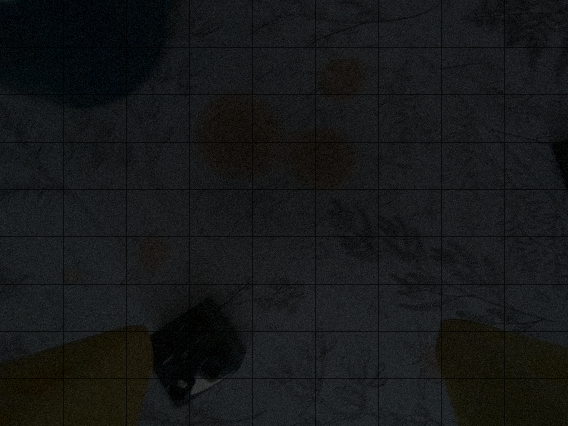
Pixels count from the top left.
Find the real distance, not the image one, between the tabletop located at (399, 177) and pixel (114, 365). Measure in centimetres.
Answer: Straight line: 13.2 cm.
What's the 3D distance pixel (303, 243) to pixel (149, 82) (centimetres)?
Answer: My estimate is 10.6 cm.
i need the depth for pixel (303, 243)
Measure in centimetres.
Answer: 15.9 cm or so.
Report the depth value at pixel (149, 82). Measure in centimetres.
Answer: The camera is 16.4 cm from pixel (149, 82).
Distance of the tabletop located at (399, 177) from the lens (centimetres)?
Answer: 15.9 cm, roughly.
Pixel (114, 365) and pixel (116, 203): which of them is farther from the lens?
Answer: pixel (116, 203)
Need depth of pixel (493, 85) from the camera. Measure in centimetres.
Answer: Estimated at 15.8 cm.
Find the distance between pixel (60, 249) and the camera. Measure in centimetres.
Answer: Pixel (60, 249) sits about 16.3 cm away.
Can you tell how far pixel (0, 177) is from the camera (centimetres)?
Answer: I'd estimate 16.5 cm.
